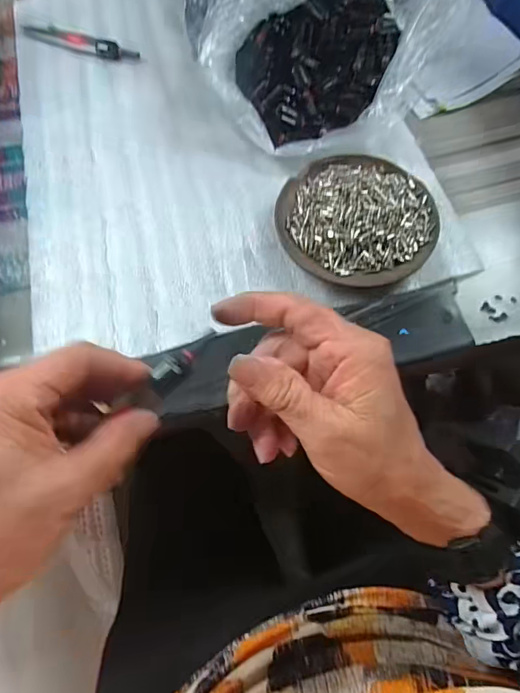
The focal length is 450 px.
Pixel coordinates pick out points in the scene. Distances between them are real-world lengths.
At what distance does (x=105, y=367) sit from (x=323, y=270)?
171 millimetres

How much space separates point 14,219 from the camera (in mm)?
360

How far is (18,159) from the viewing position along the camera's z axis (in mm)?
383

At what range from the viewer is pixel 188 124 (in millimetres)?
383

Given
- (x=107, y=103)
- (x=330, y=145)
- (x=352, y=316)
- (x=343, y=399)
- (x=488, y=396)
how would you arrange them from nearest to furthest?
(x=343, y=399), (x=352, y=316), (x=330, y=145), (x=107, y=103), (x=488, y=396)

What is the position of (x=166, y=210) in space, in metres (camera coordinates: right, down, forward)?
(-0.073, -0.106, 0.355)

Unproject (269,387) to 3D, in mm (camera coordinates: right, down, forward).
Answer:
(4, 19, 205)

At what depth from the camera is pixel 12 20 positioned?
45.4 cm

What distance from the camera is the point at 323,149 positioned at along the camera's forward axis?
0.350 m

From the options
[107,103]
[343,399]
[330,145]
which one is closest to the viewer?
[343,399]

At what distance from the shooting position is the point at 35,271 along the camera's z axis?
0.337 metres

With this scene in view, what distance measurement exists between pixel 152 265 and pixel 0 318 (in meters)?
0.113

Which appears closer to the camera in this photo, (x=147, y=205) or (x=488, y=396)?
(x=147, y=205)

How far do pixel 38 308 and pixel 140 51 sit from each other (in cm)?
27.0

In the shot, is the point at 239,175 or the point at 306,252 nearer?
the point at 306,252

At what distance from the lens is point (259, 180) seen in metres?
0.357

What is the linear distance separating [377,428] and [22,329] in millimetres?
252

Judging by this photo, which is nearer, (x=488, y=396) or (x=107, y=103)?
(x=107, y=103)

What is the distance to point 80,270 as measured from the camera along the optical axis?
1.096ft

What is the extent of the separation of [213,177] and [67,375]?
22.4cm

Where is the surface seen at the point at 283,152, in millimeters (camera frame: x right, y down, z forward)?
(19, -153, 358)

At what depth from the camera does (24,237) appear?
0.350 meters

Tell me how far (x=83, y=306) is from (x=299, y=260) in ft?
0.514
